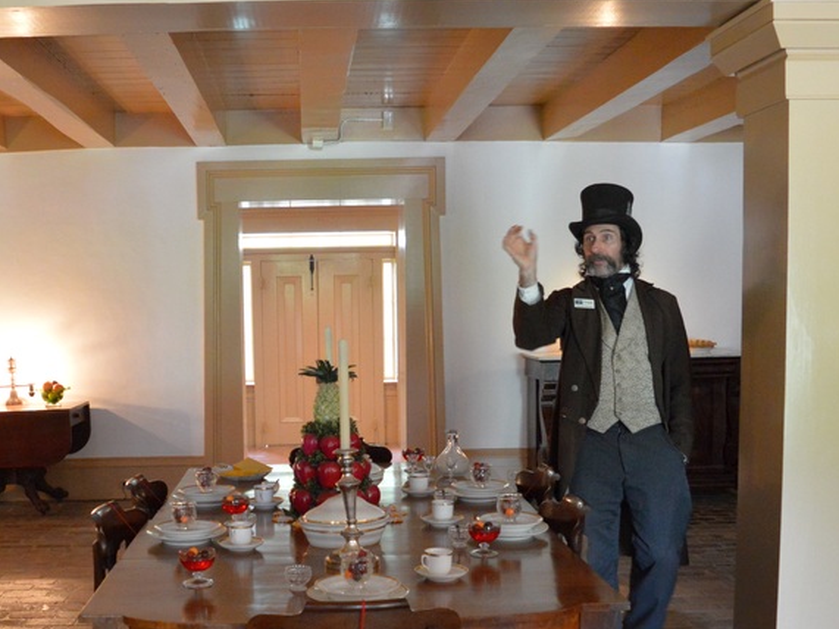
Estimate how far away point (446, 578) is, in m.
2.65
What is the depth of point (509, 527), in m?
3.09
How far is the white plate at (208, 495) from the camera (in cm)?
372.9
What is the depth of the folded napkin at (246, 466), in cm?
426.6
